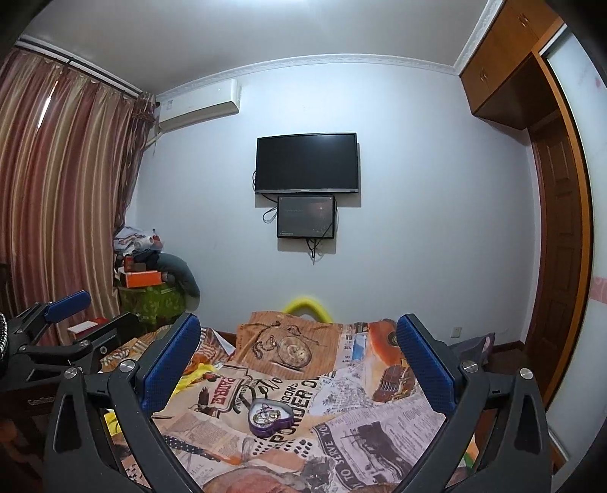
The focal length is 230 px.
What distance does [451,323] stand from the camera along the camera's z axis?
4.826 feet

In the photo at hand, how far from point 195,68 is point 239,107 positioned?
659mm

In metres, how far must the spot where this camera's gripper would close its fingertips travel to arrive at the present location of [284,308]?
1.64

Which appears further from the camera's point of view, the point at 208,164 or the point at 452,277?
the point at 208,164

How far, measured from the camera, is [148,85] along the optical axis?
5.167 ft

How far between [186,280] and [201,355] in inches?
33.16

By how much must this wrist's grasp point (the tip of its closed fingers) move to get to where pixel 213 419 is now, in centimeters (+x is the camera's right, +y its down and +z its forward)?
(-18.1, 33.4, 26.5)

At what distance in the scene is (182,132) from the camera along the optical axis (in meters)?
1.82

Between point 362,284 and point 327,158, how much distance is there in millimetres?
909

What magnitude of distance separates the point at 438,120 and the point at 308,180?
1.19 metres

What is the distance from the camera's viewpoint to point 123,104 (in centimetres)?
144.8

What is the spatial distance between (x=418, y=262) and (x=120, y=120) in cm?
282.2

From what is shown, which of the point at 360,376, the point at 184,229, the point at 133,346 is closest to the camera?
the point at 360,376

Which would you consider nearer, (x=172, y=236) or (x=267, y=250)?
(x=267, y=250)

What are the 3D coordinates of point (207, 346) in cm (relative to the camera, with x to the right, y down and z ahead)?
(-46.2, 49.8, 109.3)

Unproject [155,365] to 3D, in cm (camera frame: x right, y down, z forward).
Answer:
(-5.7, 4.6, 7.4)

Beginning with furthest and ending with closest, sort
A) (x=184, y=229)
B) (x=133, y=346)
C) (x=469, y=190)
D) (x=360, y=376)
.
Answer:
(x=184, y=229)
(x=469, y=190)
(x=133, y=346)
(x=360, y=376)

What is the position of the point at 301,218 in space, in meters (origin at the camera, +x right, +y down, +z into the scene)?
(0.036, -0.219, 1.576)

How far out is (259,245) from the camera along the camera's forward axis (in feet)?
5.66

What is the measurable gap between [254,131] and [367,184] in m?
0.98

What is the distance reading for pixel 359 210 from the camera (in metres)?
1.57

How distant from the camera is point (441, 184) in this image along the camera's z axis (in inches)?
56.38

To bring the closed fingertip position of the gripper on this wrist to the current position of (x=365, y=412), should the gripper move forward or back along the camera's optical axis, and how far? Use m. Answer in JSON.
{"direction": "forward", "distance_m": 0.283}

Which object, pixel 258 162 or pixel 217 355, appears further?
pixel 258 162

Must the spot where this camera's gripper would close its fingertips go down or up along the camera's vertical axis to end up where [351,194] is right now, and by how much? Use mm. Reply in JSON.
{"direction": "up", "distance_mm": 426}

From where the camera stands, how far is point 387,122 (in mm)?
1478

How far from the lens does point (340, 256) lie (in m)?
1.61
